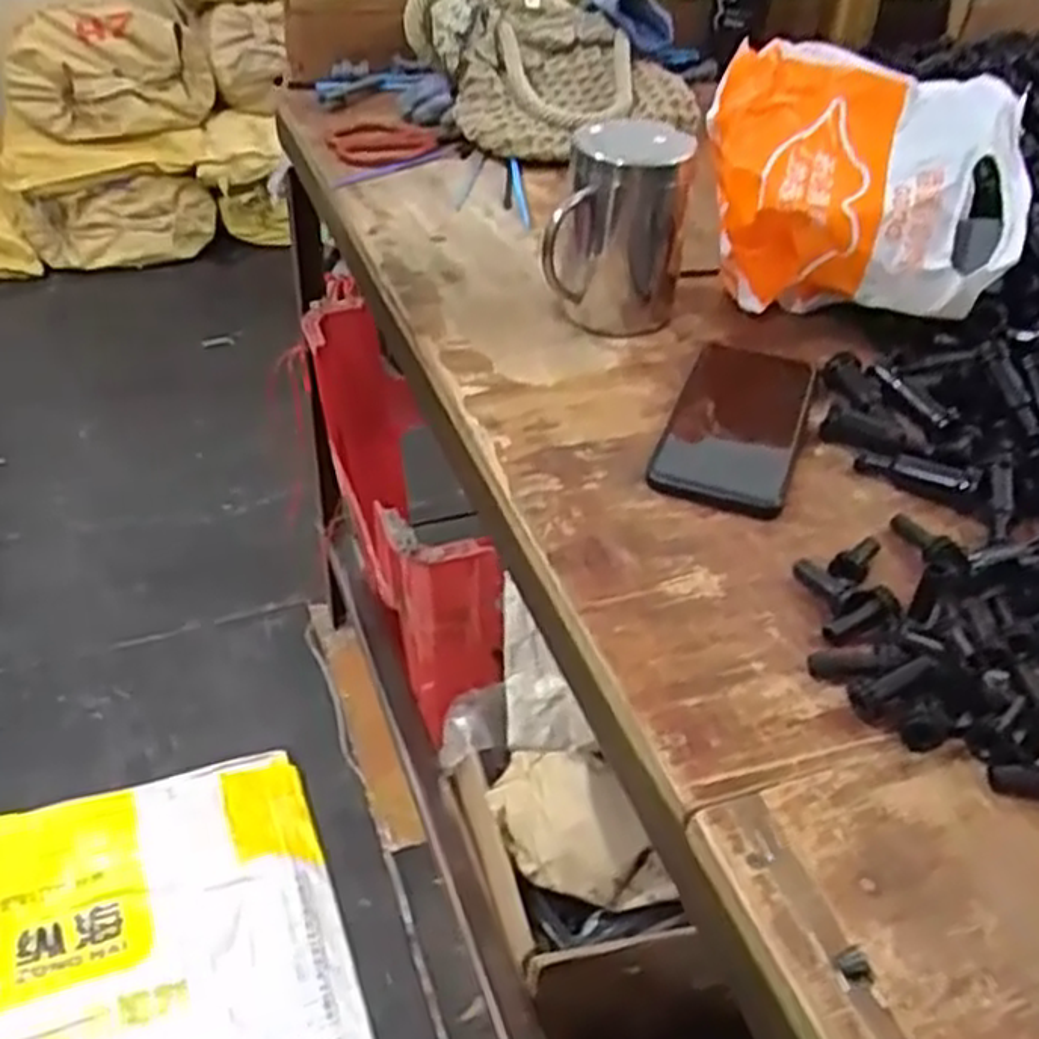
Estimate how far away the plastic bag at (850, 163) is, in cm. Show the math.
Opposite edges: (713, 175), (1030, 175)
Physical size ≈ 20.5 cm
Size in pixels = 1030 − 713 = 317 px
Focal length ≈ 1010 px
Distance from the camera = focal length × physical size ÷ size in pixels = 1010 × 20.5 ÷ 317 = 65.3 cm
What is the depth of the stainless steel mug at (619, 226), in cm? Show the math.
Opposite edges: (632, 118), (598, 335)
Physical size ≈ 14.3 cm
Size in pixels = √((632 − 598)² + (335 − 118)²) = 220 px
Distance from the camera = focal length × physical size ÷ size in pixels = 1010 × 14.3 ÷ 220 = 65.7 cm
